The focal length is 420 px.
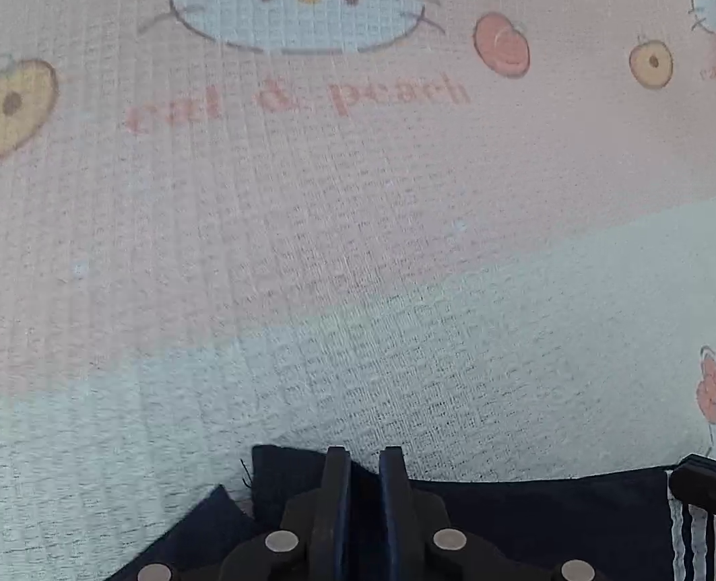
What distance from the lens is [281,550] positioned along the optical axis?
0.217 feet

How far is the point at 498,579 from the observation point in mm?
56

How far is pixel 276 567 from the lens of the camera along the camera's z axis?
62 mm

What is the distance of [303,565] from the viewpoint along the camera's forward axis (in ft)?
0.215
